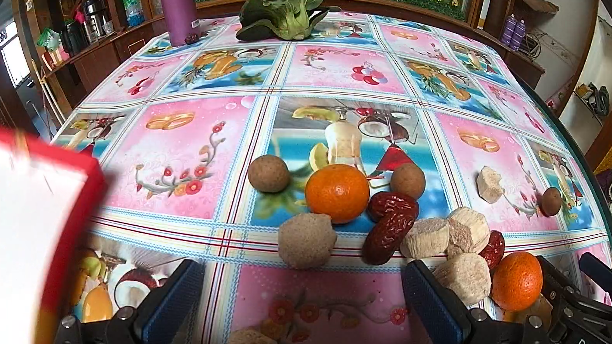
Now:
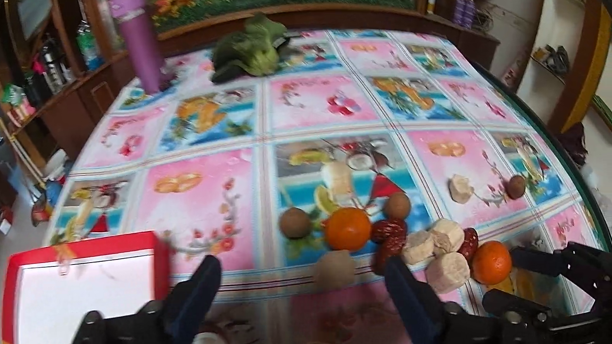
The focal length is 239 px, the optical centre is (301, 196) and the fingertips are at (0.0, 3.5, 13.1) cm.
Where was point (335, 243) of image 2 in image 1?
[314, 203]
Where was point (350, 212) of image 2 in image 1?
[343, 169]
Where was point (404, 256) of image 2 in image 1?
[408, 245]
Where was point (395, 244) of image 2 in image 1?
[397, 223]
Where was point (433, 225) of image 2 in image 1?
[452, 214]
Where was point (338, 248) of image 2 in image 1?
[317, 210]
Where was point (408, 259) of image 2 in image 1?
[412, 250]
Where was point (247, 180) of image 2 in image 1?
[238, 126]
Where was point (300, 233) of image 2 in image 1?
[275, 187]
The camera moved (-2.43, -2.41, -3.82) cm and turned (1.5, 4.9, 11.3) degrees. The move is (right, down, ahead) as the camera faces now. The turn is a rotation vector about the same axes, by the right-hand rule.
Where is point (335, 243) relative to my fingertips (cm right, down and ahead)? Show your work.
Match in image 1: (314, 203)
Lens distortion: small
With the camera's turn undone = (314, 203) rotated by (-1.5, -4.9, -11.3) degrees = (295, 209)
Disparity in x = 295 - 335 = -40 px
Pixels from centre = 295 - 301 = -6 px
Depth = (focal length * move right - pixels from centre * move ahead) / disparity = (239 * (-2.43) - (-6) * (-3.82)) / (-40) = (-580.77 - 22.92) / (-40) = -603.69 / (-40) = 15.1 cm
Right of the camera = (x - centre x) * depth / focal length = (335 - 301) * 15.1 / 239 = 2.1 cm
Down from the camera = (y - centre y) * depth / focal length = (243 - 196) * 15.1 / 239 = 3.0 cm
From the fingertips = (right, down, depth) - fingertips = (2.1, 3.0, 15.1) - (0.0, 3.5, 13.1) = (2.1, -0.5, 2.0) cm
Between the fingers? no
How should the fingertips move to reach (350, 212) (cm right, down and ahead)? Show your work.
Match in image 1: (343, 169)
Lens distortion: small
With the camera's turn undone = (343, 169) rotated by (-1.5, -4.9, -11.3) degrees = (317, 170)
Disparity in y = 170 - 212 = -42 px
Pixels from centre = 170 - 196 = -26 px
Depth = (focal length * move down - pixels from centre * move ahead) / disparity = (239 * (-2.41) - (-26) * (-3.82)) / (-42) = (-575.99 - 99.32) / (-42) = -675.31 / (-42) = 16.1 cm
Right of the camera = (x - centre x) * depth / focal length = (350 - 301) * 16.1 / 239 = 3.3 cm
Down from the camera = (y - centre y) * depth / focal length = (212 - 196) * 16.1 / 239 = 1.1 cm
From the fingertips = (right, down, depth) - fingertips = (3.3, 1.1, 16.1) - (0.0, 3.5, 13.1) = (3.3, -2.4, 3.0) cm
Between the fingers? no
